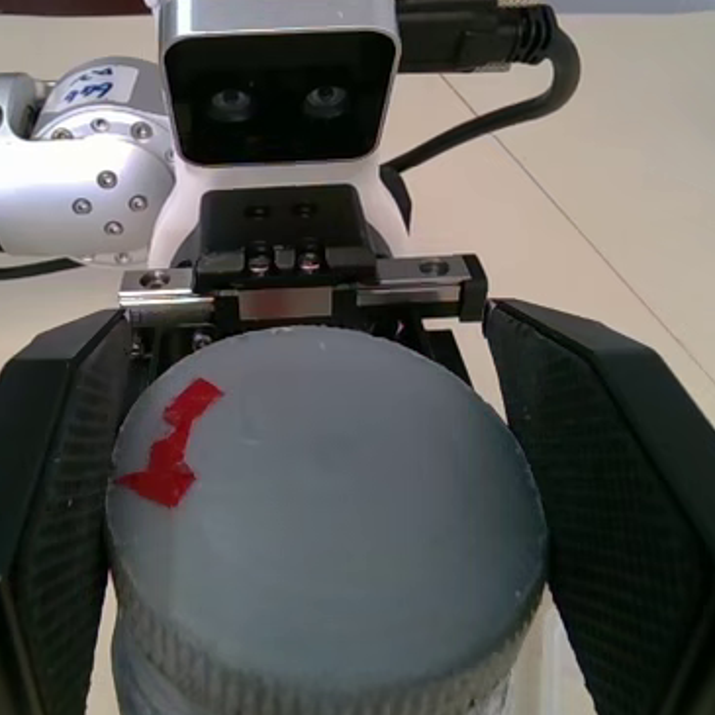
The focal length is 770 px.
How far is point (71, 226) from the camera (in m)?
0.236
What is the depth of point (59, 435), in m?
0.069
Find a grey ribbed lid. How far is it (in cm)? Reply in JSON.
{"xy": [339, 574], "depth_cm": 7.1}
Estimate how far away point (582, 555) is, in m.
0.075
